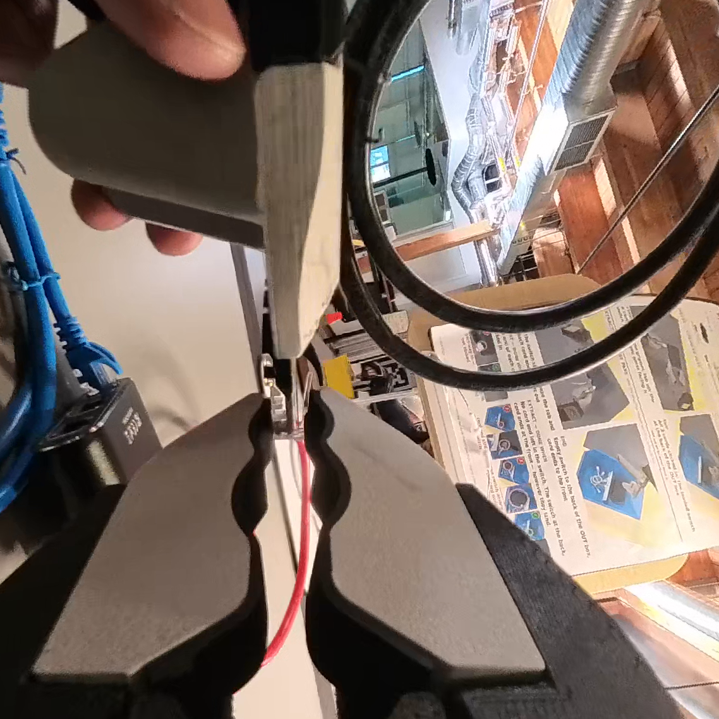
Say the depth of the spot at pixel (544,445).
Around 55.5 cm.

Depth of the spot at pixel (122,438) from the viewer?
I'd say 15.5 cm.

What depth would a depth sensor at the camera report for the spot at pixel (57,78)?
Roughly 9.8 cm.

